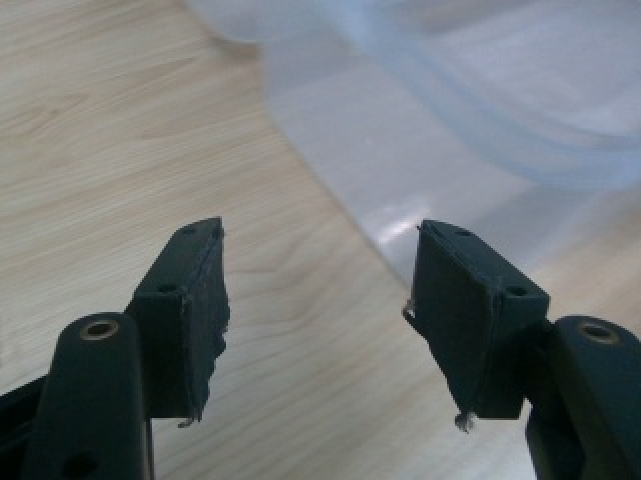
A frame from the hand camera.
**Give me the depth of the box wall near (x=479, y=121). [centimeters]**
26.7 centimeters

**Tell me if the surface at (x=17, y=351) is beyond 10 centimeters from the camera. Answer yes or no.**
yes

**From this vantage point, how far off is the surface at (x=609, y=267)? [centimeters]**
21.8 centimeters

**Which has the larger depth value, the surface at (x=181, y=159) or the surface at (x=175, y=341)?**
the surface at (x=181, y=159)

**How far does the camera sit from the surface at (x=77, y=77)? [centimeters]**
26.2 centimeters

